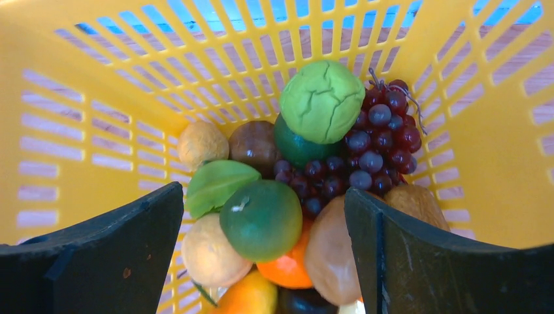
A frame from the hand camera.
**Work out which of the spot at (176, 169) and the spot at (424, 195) is closer to the camera. Answer in a sentence.**
Checking the spot at (176, 169) against the spot at (424, 195), the one with less depth is the spot at (424, 195).

**Q: distance between the spot at (210, 40) and the spot at (160, 218)? A rough figure will do. Reply in plain English.**
Straight-line distance, the spot at (210, 40) to the spot at (160, 218): 14 centimetres.

**Out of the spot at (160, 218) and the spot at (182, 40), which is closer in? Answer in a sentence.**
For the spot at (160, 218) versus the spot at (182, 40), closer to the camera is the spot at (160, 218).

